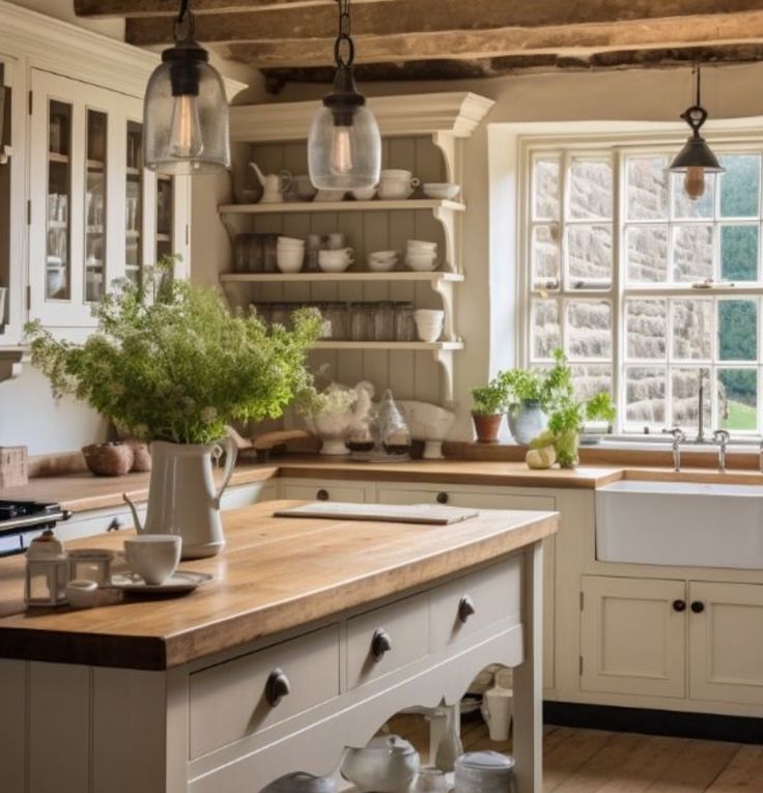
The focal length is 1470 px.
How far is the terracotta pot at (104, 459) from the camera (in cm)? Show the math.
Endpoints: (83, 457), (133, 457)
Physical size ~ 18.6 cm
Size in pixels = 133 - 83 = 50 px
Depth = focal length * physical size / size in pixels = 1470 * 18.6 / 50 = 546.8 cm
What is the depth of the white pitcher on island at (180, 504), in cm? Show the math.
Endpoints: (183, 444), (183, 559)
Physical size ~ 25.4 cm
Size in pixels = 559 - 444 = 115 px
Depth = focal length * physical size / size in pixels = 1470 * 25.4 / 115 = 324.7 cm
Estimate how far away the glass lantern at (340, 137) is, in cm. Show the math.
Endpoints: (343, 66), (342, 192)
Physical size ~ 29.0 cm
Size in pixels = sqrt((343 - 342)**2 + (192 - 66)**2) = 126 px
Depth = focal length * physical size / size in pixels = 1470 * 29.0 / 126 = 338.3 cm
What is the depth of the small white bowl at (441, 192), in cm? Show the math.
Endpoints: (422, 190), (460, 192)
Physical size ~ 16.5 cm
Size in pixels = sqrt((460 - 422)**2 + (192 - 190)**2) = 38 px
Depth = focal length * physical size / size in pixels = 1470 * 16.5 / 38 = 638.3 cm
